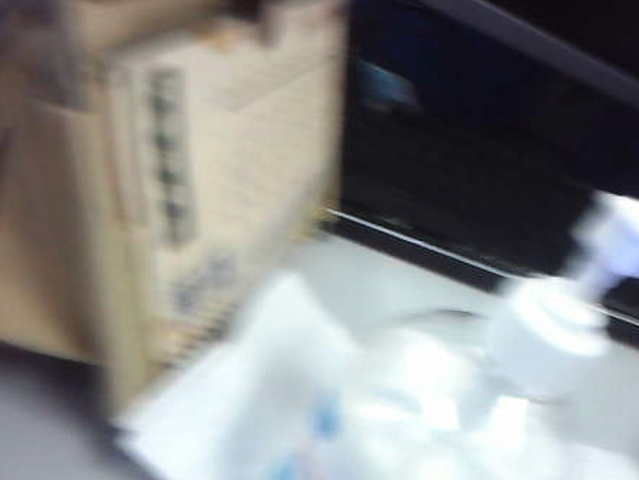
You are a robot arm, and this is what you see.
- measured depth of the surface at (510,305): 18 centimeters
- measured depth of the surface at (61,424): 24 centimeters
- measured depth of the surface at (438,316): 21 centimeters
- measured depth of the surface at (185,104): 22 centimeters
